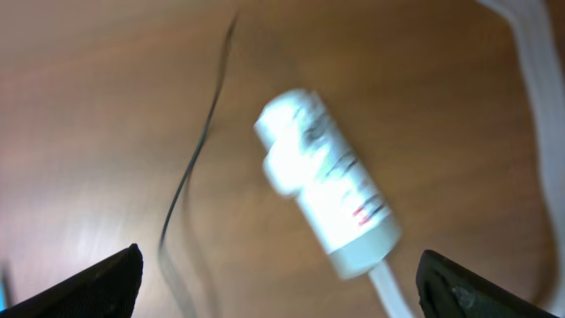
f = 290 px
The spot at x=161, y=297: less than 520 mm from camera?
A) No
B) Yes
B)
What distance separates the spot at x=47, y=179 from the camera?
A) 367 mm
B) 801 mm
A)
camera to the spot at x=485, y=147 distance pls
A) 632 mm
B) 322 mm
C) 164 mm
B)
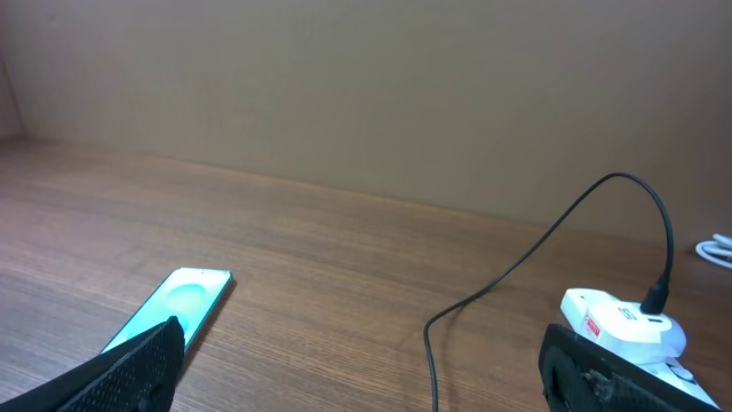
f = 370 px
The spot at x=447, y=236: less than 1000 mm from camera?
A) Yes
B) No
A)
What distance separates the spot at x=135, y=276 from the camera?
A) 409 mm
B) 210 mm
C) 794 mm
A)
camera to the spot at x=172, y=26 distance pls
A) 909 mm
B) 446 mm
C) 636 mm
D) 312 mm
C)
